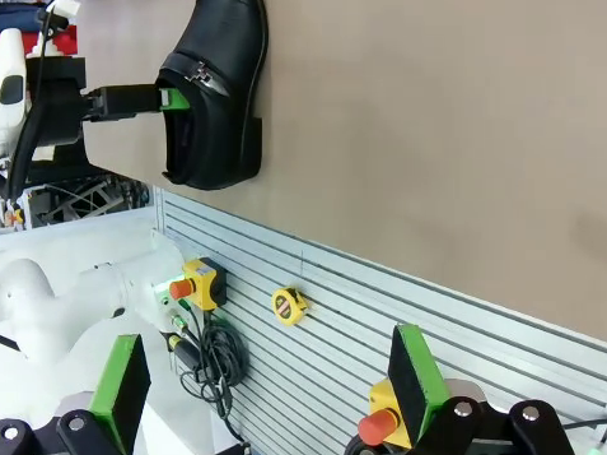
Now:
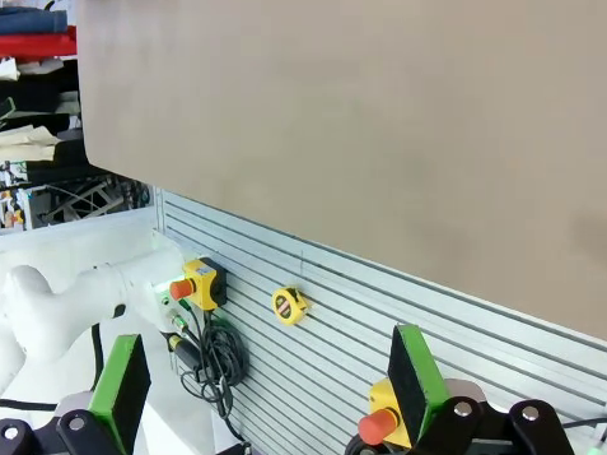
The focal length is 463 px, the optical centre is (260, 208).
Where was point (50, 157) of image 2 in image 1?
[50, 157]
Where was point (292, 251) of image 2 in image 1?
[292, 251]
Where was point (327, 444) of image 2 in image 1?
[327, 444]
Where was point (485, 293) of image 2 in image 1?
[485, 294]
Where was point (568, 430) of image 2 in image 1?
[568, 430]
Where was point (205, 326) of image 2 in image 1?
[205, 326]
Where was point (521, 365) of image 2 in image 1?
[520, 365]
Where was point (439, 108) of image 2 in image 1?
[440, 108]
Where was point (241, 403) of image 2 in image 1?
[240, 403]
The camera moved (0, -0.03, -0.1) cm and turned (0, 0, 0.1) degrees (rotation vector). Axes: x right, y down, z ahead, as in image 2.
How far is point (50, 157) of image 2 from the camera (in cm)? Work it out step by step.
In image 1: (50, 157)
Lens distortion: too large to triangulate
Depth by eye: about 175.5 cm
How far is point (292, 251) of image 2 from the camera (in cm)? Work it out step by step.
In image 1: (292, 251)
Lens distortion: small
Corrected for the turn = (292, 251) rotated by (0, 0, -0.1) degrees = (292, 251)
Shift in x = 292 - 292 = 0 px, too small to triangulate
Depth by eye: about 72.0 cm
